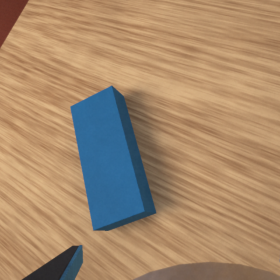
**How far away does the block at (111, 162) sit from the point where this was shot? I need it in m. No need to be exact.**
Approximately 0.31 m.

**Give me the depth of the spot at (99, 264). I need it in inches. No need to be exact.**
Around 12 in.

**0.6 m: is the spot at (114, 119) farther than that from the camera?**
Nope.

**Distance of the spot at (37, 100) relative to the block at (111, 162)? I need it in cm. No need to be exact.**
Estimated: 19 cm.

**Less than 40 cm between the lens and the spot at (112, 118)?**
Yep.

